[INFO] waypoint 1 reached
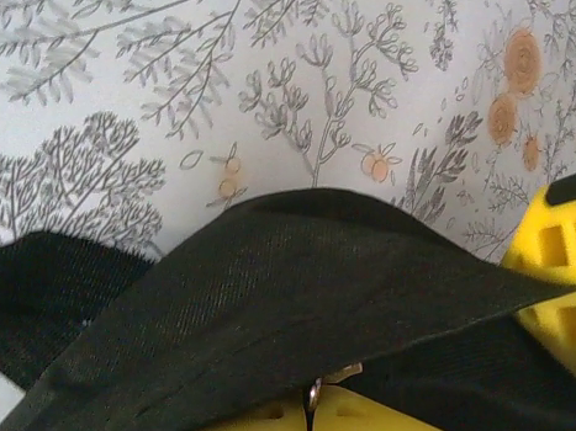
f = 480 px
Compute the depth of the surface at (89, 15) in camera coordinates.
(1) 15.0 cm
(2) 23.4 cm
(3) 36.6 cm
1
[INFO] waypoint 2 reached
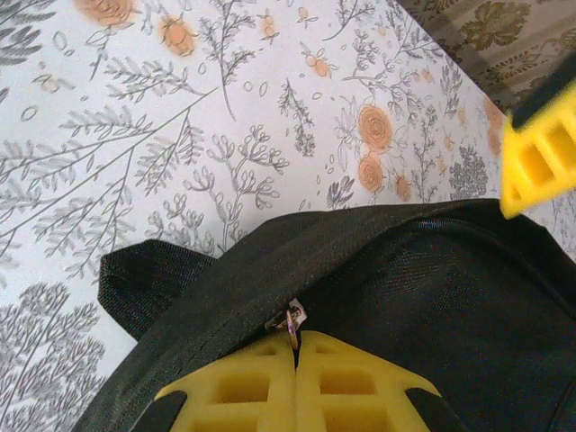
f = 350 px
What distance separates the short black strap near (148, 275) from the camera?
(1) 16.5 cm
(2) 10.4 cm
1
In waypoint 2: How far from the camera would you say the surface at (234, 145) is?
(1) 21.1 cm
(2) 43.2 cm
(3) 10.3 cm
1
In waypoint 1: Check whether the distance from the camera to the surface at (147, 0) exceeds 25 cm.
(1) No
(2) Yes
1
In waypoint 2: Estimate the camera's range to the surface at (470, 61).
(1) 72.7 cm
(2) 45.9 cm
2
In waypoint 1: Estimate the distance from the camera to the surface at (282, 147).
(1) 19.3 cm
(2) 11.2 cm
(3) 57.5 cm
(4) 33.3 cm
1
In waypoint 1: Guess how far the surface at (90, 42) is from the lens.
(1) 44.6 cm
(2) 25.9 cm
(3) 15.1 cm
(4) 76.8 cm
3
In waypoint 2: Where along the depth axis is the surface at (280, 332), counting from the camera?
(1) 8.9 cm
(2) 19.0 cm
1
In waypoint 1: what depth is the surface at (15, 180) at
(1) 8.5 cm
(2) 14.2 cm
2
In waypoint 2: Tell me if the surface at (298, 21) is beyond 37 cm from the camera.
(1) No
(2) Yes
1
